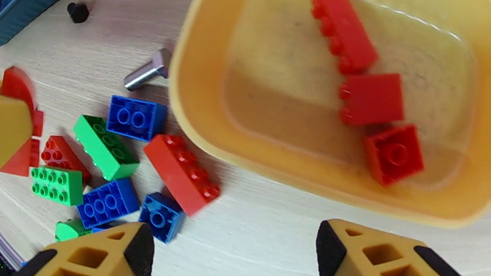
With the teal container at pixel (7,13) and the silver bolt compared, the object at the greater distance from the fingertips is the teal container.
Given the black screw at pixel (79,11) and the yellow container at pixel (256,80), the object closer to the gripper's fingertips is the yellow container.
